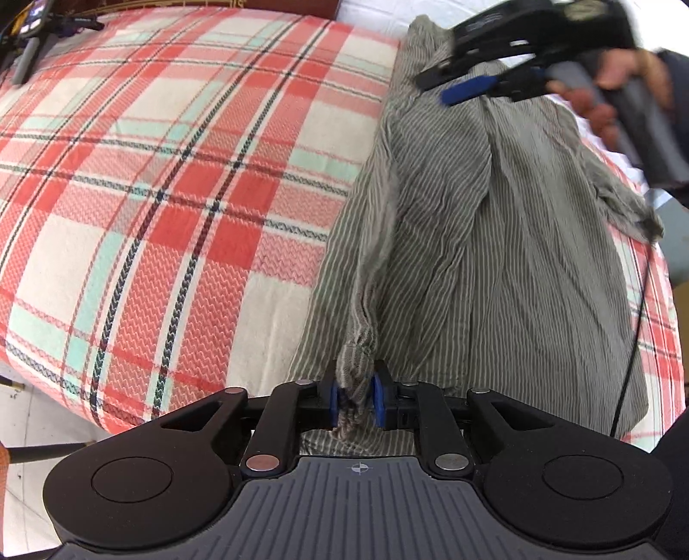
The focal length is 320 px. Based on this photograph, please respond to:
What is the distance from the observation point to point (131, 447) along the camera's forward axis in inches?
2.10

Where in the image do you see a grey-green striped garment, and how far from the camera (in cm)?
(495, 241), 24.1 cm

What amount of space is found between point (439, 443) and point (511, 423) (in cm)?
2.6

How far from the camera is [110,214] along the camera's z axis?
0.639 feet

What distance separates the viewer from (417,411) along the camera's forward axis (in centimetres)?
8.7

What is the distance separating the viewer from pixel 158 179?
21.6 cm

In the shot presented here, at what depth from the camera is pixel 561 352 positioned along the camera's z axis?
221 mm

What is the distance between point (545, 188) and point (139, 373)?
41.5 centimetres

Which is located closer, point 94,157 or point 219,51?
point 94,157

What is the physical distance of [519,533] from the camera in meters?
0.037

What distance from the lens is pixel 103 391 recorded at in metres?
0.152

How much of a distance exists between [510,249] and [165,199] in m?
0.282

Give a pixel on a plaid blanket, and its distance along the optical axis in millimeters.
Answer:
[172,172], 222 millimeters

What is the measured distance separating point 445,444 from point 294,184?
0.228 meters

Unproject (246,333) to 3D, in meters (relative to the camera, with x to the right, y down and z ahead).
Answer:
(-0.068, 0.027, 0.195)

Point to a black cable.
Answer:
(635,347)

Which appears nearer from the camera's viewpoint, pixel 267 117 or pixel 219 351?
pixel 219 351

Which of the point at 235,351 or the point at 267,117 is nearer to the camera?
the point at 235,351

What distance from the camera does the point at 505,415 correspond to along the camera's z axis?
79 mm

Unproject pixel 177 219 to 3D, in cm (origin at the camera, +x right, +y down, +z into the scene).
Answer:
(-13.1, -5.3, 20.9)
